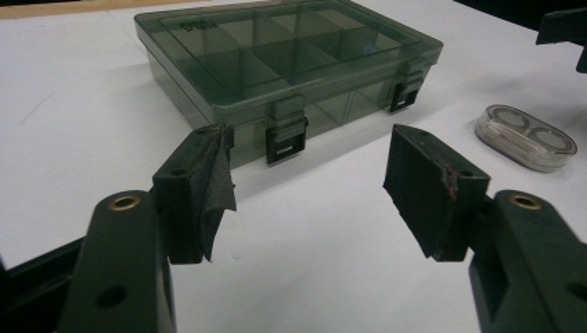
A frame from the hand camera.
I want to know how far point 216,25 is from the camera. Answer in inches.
15 inches
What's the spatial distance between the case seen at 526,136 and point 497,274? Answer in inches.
13 inches
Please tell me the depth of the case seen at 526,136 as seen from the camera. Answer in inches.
13 inches
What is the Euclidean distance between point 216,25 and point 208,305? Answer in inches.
13 inches
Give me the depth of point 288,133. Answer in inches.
11 inches
